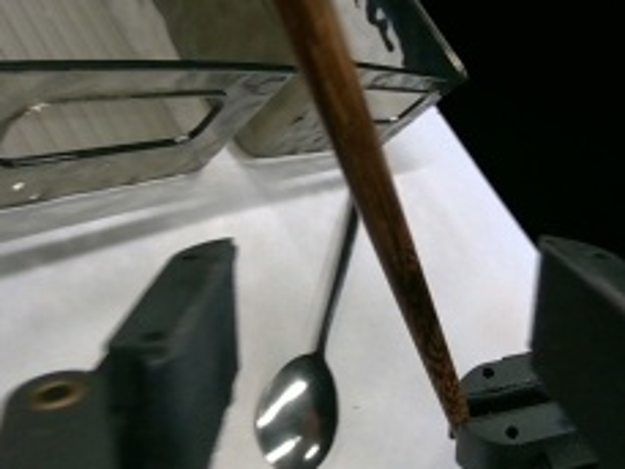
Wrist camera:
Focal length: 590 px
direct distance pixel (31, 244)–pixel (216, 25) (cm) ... 12.2
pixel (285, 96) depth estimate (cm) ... 28.1
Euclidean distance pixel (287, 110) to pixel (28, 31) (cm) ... 11.6
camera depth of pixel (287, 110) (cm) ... 28.4
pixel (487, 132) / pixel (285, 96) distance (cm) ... 90.5
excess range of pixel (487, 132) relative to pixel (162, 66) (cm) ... 92.9
